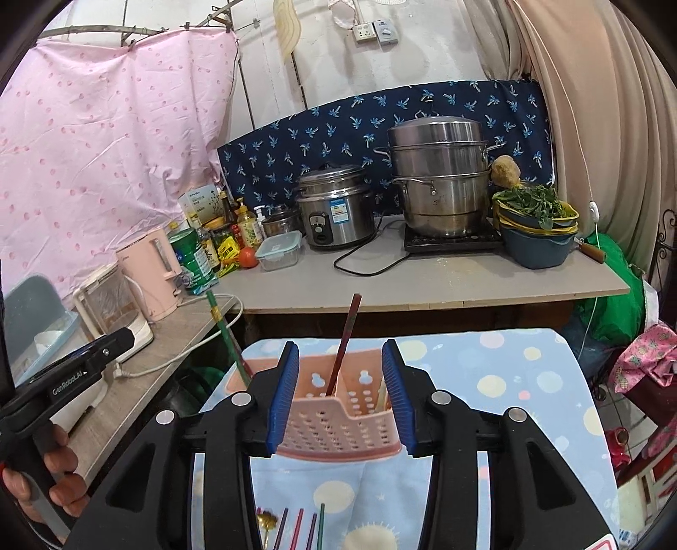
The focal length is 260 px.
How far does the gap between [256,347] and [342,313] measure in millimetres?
217

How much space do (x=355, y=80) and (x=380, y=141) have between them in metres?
0.337

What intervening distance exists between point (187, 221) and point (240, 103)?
652 millimetres

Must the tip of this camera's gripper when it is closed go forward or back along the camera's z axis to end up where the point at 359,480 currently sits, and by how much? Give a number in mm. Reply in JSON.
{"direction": "forward", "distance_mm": 133}

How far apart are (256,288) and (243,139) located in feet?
2.475

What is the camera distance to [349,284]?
0.653 m

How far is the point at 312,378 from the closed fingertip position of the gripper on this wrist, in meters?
0.200

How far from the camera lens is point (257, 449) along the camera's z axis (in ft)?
0.209

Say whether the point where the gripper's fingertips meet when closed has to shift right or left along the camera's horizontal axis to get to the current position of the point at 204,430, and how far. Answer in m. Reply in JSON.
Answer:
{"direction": "left", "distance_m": 0.044}

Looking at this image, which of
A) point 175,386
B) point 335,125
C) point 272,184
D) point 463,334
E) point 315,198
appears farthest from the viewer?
point 272,184

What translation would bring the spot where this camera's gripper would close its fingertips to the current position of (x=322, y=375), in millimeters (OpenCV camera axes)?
(-23, 74, 175)

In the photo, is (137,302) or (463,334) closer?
(463,334)

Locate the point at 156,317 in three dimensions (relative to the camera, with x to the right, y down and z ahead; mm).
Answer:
(-543, 99, 631)

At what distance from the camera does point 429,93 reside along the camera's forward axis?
0.741 metres

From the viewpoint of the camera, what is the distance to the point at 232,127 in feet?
3.562

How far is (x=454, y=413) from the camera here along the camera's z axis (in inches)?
2.68

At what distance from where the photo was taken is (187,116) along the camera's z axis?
0.797 meters

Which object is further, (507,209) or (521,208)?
(507,209)

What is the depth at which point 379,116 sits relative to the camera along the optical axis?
84.0 cm

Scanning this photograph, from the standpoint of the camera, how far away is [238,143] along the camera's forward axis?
102.8 cm

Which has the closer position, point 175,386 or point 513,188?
point 513,188

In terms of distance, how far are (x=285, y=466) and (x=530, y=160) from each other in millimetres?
1102

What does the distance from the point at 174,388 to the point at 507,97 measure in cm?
144.0

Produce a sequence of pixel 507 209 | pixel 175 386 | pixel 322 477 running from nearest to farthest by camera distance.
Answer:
pixel 322 477 < pixel 507 209 < pixel 175 386

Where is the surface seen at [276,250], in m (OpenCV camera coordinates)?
(-0.200, -0.106, 0.804)

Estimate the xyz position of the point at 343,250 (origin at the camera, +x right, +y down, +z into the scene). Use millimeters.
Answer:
(11, -112, 859)

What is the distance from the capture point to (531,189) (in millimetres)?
459
